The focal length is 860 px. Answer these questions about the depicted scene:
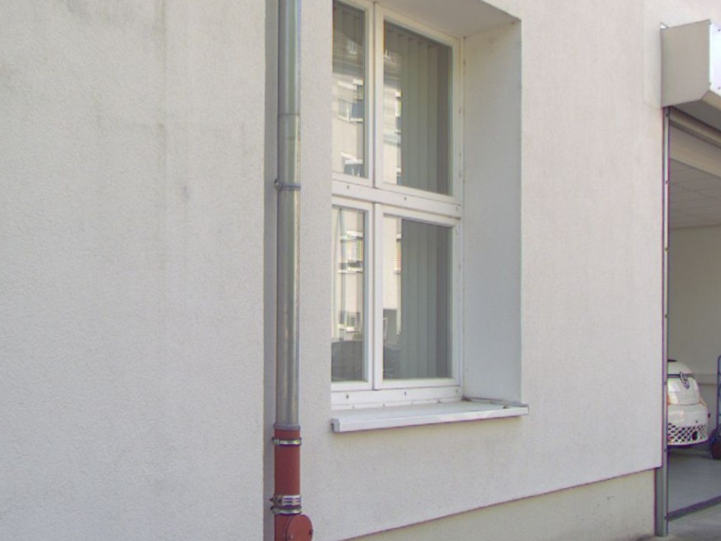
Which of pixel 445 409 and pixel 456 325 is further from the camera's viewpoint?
pixel 456 325

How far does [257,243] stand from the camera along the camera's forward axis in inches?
138

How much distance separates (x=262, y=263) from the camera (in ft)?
11.5

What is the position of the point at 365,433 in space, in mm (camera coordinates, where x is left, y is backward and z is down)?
(-18, -4205, 762)

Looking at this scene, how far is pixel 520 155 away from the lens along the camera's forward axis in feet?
18.2

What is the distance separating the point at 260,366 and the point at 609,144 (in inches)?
150

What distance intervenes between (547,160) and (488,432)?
1.74 metres

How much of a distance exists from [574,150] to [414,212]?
1.33 m

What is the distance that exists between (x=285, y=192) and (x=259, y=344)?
642mm

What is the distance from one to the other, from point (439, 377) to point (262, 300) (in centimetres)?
219

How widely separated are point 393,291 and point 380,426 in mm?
1392

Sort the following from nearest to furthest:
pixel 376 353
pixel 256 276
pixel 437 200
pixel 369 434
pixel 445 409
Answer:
pixel 256 276
pixel 369 434
pixel 445 409
pixel 376 353
pixel 437 200

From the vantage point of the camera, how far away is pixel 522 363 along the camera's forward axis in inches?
215

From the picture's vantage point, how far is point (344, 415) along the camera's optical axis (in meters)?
4.38

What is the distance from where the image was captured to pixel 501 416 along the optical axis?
5.18 metres

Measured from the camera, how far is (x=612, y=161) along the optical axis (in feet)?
21.3

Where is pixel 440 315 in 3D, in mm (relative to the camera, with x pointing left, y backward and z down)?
(-516, -5990, 298)

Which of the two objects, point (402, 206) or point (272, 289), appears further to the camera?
point (402, 206)

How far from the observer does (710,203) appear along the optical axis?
11594 mm

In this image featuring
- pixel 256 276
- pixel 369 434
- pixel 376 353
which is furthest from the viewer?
pixel 376 353

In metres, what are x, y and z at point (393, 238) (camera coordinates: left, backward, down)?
(-0.19, -5.62, -0.19)

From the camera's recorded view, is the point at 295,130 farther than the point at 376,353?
No

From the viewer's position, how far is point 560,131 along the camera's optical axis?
592 cm
